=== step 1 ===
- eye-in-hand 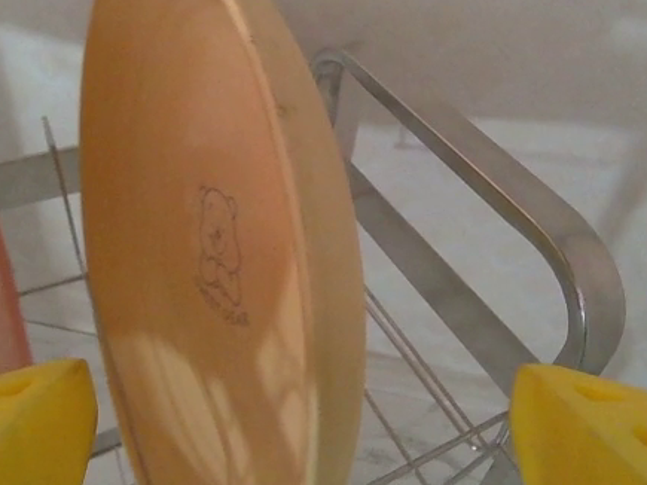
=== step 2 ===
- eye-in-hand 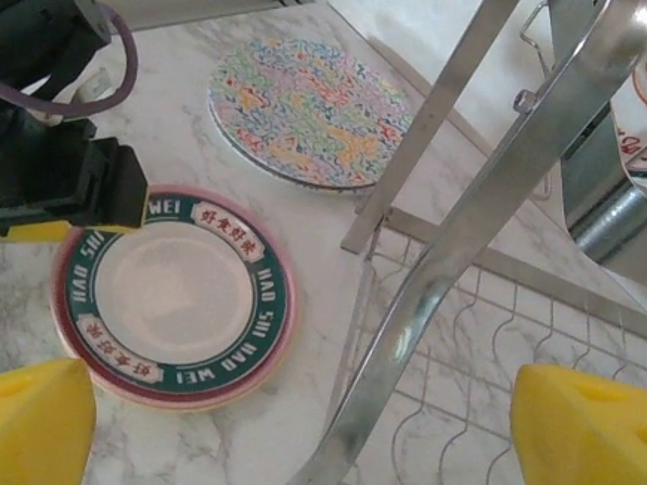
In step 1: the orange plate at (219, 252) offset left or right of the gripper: Left 1.1 inches.
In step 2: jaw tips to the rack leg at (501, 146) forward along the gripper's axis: 5.5 inches.
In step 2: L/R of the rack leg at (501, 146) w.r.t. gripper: Right.
